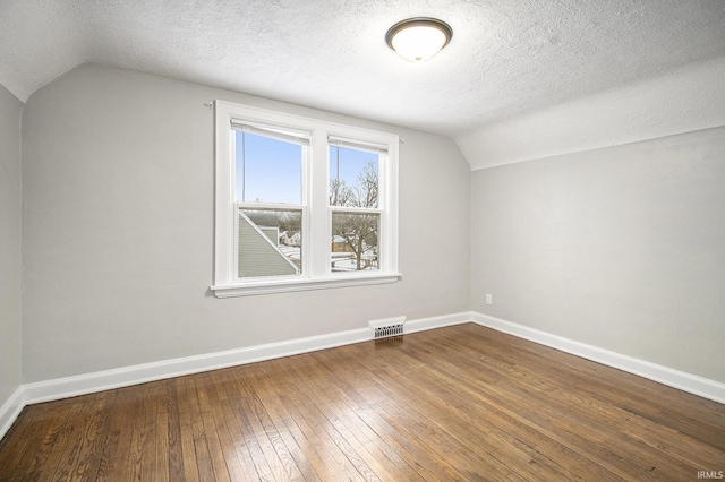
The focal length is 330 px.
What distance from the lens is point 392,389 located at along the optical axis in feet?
8.46

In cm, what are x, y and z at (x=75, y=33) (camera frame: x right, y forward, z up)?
(-176, 203, 128)

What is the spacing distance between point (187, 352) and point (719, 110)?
4.60 metres

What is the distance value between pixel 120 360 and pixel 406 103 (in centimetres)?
329

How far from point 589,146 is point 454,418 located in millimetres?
2915

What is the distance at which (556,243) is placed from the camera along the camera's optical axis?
3617 millimetres

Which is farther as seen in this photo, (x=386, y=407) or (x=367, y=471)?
(x=386, y=407)

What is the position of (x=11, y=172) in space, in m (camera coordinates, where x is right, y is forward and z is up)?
(-2.25, 2.12, 0.44)

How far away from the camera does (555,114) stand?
3.22 m

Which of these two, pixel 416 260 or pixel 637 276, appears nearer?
pixel 637 276

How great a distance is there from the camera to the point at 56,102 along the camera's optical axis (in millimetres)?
2342

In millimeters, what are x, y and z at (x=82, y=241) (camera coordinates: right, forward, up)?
(-2057, 2426, -4)

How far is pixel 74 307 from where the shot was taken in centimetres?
241

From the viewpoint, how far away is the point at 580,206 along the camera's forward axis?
11.2 feet

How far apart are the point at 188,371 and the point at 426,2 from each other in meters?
3.14

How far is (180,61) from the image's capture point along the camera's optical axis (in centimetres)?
244

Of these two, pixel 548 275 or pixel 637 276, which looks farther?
pixel 548 275

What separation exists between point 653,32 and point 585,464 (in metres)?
2.49

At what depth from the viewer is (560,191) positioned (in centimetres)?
358

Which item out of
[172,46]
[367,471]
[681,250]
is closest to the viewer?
[367,471]

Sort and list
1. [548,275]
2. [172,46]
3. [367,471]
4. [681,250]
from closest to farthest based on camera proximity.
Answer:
1. [367,471]
2. [172,46]
3. [681,250]
4. [548,275]

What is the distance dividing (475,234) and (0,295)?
4.52m

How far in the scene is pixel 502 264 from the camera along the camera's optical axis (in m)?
4.18
